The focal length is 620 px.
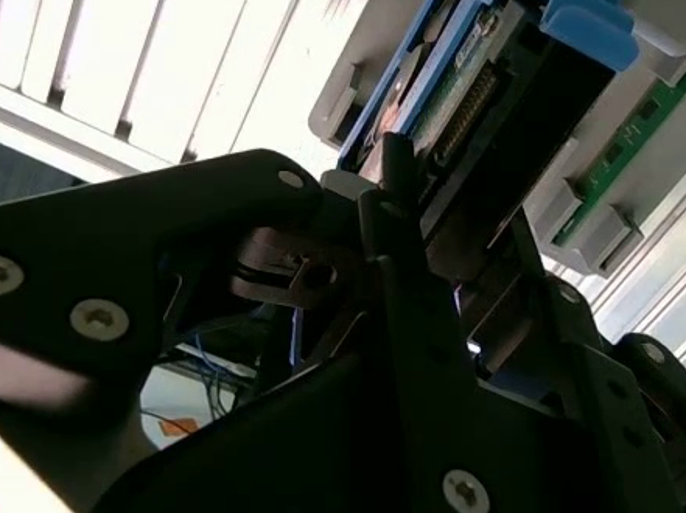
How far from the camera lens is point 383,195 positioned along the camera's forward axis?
0.385ft

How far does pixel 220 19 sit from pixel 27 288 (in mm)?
288

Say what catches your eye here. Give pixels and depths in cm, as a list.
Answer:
- disk [501,73]: 11.5 cm

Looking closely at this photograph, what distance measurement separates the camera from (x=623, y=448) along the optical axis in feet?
0.263

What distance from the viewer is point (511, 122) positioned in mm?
115

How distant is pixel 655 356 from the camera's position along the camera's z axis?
0.114m

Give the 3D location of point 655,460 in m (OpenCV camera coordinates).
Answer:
(0.043, 0.028, 0.081)

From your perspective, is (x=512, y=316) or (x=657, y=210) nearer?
(x=512, y=316)

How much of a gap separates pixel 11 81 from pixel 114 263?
13.14 inches

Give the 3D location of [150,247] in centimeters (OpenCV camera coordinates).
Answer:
(-2.6, -0.1, 8.5)

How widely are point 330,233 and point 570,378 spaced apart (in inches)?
1.90

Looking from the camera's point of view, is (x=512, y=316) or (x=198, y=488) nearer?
(x=198, y=488)

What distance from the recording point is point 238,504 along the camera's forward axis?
63 millimetres

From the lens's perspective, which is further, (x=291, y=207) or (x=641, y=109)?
(x=641, y=109)

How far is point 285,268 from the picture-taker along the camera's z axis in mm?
114

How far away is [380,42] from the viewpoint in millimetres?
320

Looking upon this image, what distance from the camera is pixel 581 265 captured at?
1.236ft

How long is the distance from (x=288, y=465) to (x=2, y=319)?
0.112ft
